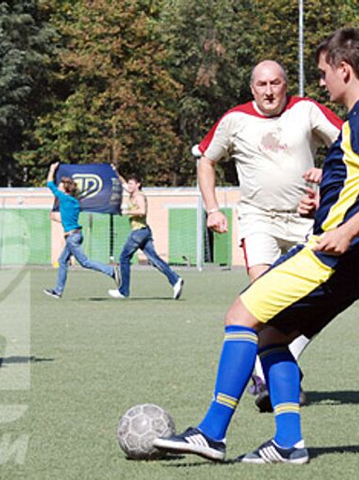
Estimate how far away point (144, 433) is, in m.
6.793
